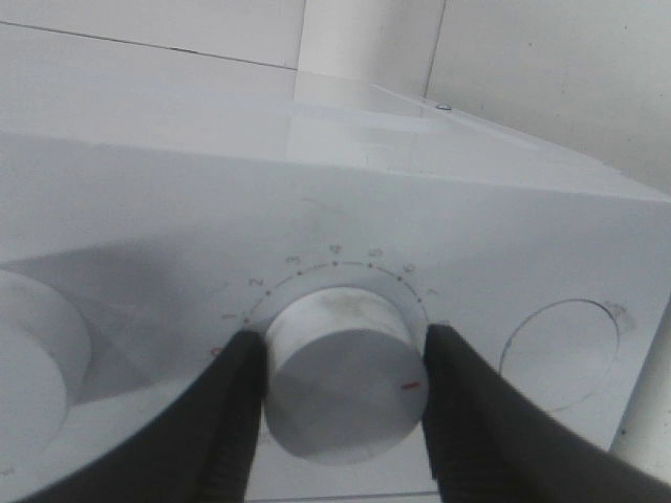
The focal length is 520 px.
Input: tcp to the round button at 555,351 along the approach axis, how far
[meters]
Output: Approx. 0.013m.
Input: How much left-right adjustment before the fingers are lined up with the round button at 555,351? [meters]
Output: 0.056m right.
